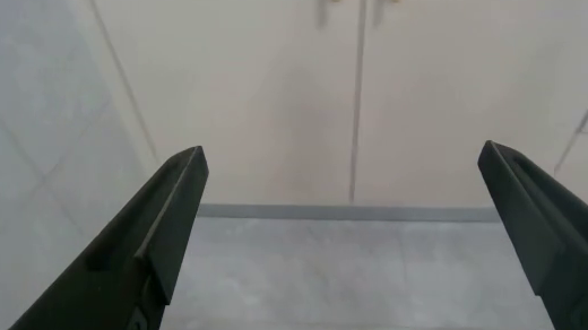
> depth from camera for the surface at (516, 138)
626 mm
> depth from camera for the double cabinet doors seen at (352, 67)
572 mm
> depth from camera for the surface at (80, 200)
591 mm
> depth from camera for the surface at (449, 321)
694 mm
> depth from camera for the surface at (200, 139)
703 mm
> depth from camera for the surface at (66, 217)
560 mm
